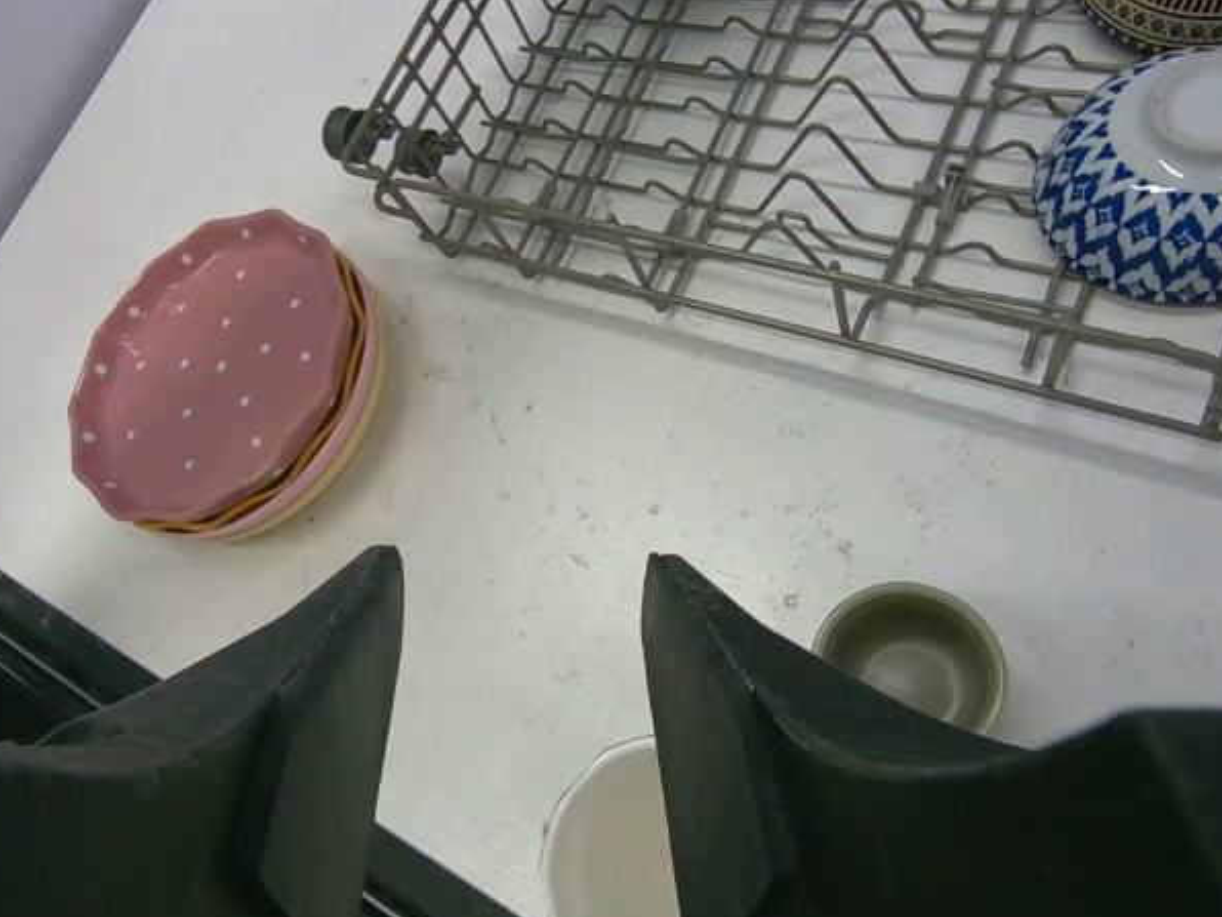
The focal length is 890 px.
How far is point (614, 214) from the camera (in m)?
0.507
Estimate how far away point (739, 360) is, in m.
0.450
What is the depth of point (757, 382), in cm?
44.2
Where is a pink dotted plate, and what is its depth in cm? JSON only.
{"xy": [220, 343], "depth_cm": 52.2}
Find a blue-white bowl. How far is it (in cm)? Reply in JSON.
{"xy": [1192, 177], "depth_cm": 34.5}
